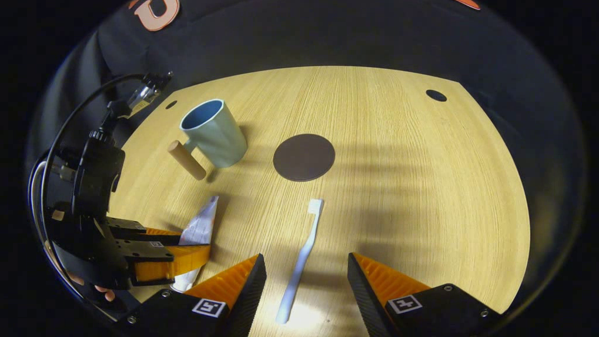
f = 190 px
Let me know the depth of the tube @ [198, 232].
approx. 18.2 centimetres

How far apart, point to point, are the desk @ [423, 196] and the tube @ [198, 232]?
approx. 26.5 centimetres

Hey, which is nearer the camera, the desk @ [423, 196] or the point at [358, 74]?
the desk @ [423, 196]

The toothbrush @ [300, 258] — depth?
approx. 16.9 centimetres

